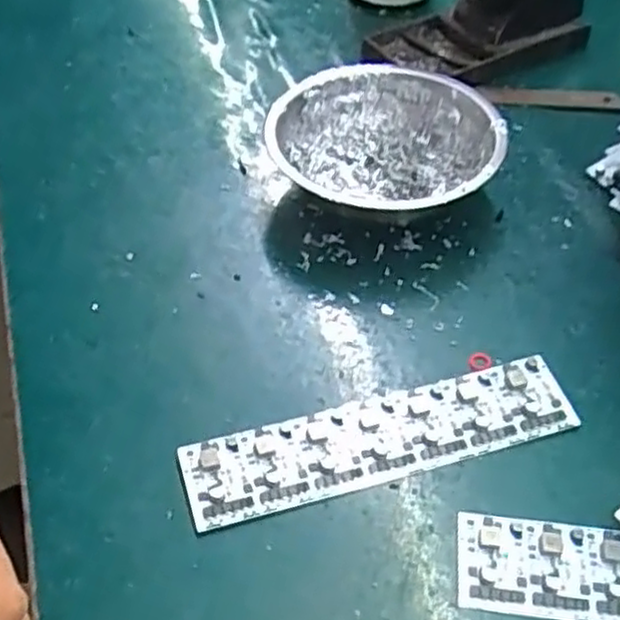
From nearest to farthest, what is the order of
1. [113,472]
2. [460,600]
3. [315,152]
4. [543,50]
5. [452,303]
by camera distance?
[460,600], [113,472], [452,303], [315,152], [543,50]

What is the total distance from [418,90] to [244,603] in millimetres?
307

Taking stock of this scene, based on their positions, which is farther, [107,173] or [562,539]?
[107,173]

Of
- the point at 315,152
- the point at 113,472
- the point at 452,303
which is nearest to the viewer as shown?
the point at 113,472

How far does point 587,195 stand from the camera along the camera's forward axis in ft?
1.448

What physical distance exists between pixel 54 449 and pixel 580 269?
0.280 m

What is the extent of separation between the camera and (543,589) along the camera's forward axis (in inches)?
11.39

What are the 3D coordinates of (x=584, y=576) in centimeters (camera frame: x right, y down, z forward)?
(10.8, 10.5, 29.3)

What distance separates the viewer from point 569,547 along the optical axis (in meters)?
0.301

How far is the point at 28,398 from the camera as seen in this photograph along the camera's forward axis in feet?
1.147

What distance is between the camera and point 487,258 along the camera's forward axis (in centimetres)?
41.0

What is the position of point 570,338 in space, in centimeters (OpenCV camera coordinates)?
(12.9, 1.4, 37.5)

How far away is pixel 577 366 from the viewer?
1.180 ft

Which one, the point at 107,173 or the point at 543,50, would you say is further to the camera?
the point at 543,50

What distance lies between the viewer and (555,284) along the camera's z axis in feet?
1.307

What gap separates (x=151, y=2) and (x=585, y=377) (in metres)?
0.423

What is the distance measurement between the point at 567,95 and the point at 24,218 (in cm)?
34.3

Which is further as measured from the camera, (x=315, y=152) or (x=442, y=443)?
(x=315, y=152)

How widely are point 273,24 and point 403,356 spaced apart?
0.303m

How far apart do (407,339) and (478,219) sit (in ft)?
0.313

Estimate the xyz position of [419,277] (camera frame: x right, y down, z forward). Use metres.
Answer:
(0.058, -0.017, 0.403)

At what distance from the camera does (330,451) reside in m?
0.328

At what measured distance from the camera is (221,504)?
12.17 inches
